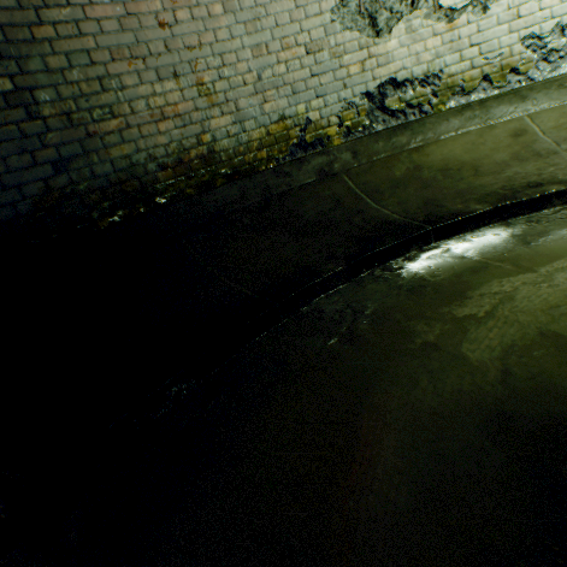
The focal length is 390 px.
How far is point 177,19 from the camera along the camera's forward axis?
10.1 feet

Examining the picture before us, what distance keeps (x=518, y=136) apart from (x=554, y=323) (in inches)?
102

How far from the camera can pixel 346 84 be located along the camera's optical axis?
146 inches

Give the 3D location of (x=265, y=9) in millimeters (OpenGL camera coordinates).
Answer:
(-162, 2360, -3356)

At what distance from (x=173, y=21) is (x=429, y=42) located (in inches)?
89.8

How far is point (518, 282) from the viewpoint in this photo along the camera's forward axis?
75.1 inches

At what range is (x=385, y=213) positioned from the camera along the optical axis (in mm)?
3101

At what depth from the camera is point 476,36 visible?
142 inches

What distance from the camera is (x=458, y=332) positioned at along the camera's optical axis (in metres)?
1.66

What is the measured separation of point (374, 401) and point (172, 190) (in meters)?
2.56

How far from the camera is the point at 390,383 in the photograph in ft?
4.84

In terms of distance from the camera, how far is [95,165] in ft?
9.35

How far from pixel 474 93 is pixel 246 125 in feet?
7.21

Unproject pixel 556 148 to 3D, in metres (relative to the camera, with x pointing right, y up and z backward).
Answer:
(2.18, 1.08, -3.22)

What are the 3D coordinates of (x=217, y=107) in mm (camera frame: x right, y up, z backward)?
(-585, 1533, -3370)

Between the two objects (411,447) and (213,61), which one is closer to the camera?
(411,447)

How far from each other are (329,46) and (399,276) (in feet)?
8.11

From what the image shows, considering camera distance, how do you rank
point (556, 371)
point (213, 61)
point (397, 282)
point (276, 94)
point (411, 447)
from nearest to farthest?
point (411, 447) → point (556, 371) → point (397, 282) → point (213, 61) → point (276, 94)

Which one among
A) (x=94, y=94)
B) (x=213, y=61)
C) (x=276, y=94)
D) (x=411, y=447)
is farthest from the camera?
(x=276, y=94)

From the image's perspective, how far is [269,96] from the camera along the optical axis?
3.55 metres

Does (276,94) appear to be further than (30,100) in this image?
Yes

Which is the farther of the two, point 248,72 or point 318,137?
point 318,137

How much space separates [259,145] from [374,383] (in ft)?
9.11
